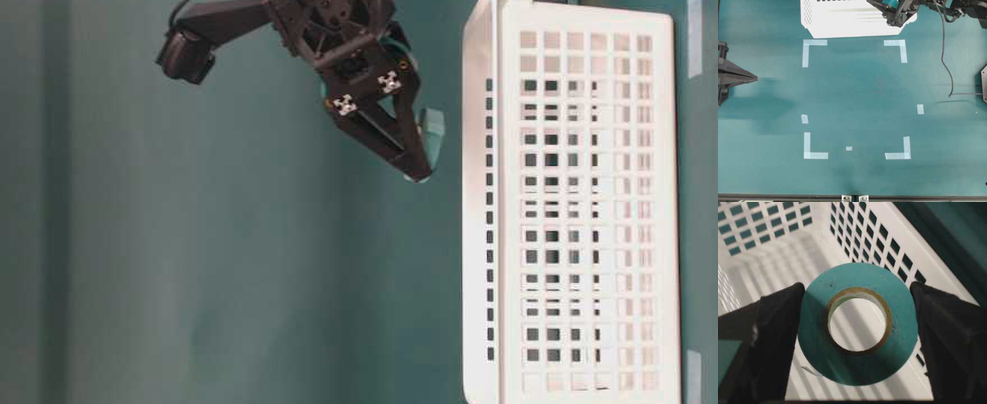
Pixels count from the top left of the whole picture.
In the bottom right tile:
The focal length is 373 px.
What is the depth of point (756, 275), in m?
0.369
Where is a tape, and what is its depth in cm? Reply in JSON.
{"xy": [857, 369], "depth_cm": 13.8}
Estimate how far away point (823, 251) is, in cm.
38.6
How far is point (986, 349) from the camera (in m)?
0.086
